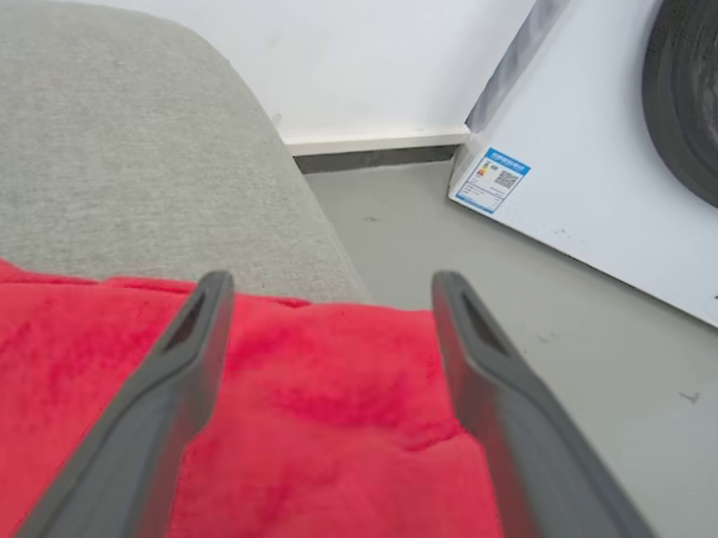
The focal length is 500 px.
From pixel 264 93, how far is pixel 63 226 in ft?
1.550

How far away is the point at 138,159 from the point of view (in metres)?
0.236

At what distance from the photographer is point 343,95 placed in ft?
2.227

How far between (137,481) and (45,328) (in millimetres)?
110

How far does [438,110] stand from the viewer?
2.590 ft

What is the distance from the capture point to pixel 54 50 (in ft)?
0.880

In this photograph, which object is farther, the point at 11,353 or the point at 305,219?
the point at 305,219

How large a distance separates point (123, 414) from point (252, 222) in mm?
178

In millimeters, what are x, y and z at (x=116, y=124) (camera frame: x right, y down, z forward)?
(-125, -75, 246)

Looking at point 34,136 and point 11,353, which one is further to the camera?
point 34,136

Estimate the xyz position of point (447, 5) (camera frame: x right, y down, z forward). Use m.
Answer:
(0.114, -0.339, 0.634)

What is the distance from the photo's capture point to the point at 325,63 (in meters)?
0.625

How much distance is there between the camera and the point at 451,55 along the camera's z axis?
70.6 centimetres

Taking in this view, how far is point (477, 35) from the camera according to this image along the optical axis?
27.49 inches

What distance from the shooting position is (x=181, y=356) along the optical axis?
82mm

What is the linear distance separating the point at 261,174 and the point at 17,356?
0.159 m

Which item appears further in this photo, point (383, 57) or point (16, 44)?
point (383, 57)
